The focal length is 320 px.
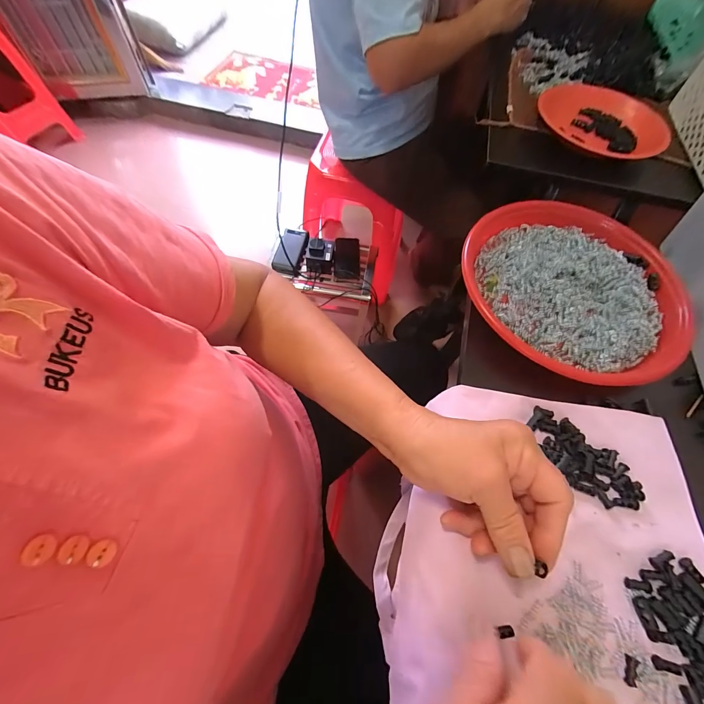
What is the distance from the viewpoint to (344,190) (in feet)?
3.046

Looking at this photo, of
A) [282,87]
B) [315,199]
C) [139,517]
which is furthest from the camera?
[282,87]

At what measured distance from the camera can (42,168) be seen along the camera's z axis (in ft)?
0.549

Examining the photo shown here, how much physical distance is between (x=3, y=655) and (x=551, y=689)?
0.770 ft

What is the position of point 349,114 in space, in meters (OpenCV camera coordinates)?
(-0.006, -0.557, 0.756)

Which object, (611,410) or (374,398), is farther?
(611,410)

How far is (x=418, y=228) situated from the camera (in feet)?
4.751

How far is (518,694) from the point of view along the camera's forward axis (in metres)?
0.148

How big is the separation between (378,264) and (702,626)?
114.3cm

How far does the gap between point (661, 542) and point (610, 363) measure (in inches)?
6.18

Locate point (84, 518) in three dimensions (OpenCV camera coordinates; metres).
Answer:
(-0.128, 0.080, 0.155)

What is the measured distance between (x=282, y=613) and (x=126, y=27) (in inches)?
89.10

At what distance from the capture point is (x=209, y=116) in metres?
1.696

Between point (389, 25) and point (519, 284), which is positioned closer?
point (519, 284)

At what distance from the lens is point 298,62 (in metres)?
2.029

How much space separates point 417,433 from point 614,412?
0.206 meters

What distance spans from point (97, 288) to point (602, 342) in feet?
1.388

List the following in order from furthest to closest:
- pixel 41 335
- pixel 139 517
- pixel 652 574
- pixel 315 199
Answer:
pixel 315 199, pixel 652 574, pixel 139 517, pixel 41 335

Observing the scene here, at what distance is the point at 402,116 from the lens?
74.7cm

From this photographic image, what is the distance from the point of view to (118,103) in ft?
5.381

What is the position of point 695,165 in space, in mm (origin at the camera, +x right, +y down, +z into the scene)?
(531, -288, 499)

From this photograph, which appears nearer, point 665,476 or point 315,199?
point 665,476

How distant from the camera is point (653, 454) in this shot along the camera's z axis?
280 mm
